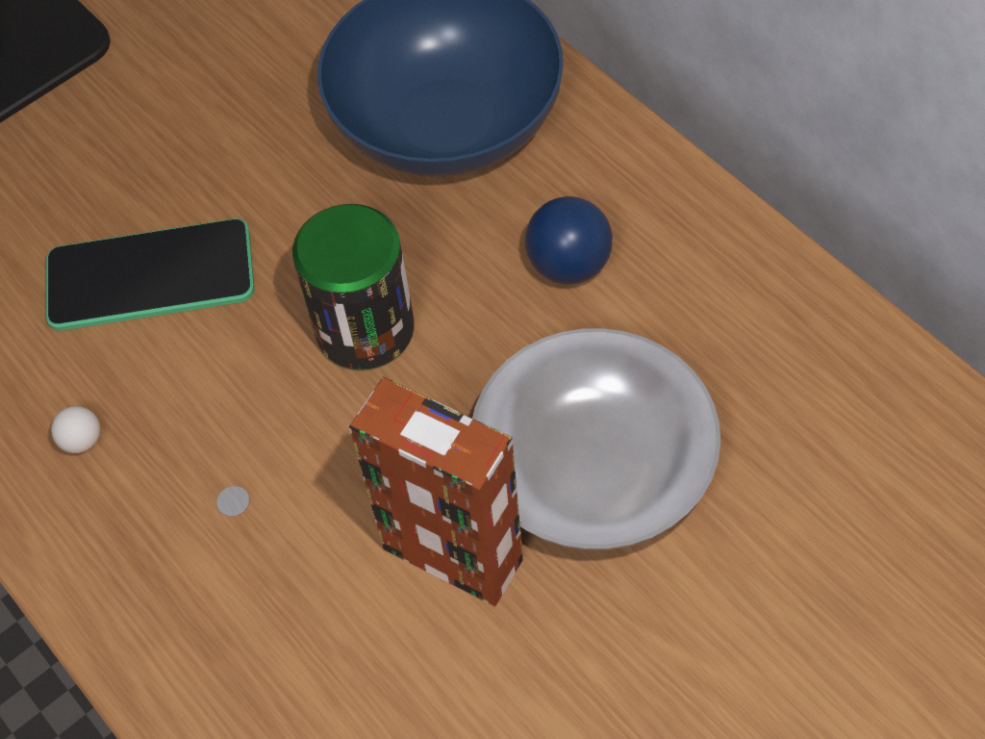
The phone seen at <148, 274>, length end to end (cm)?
About 15.7 centimetres.
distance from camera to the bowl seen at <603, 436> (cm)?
About 105.4 centimetres.
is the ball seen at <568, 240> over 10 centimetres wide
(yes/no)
No.
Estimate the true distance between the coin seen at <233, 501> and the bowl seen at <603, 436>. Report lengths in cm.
About 26.3 centimetres.
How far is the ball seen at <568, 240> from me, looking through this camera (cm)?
About 107.4 centimetres.
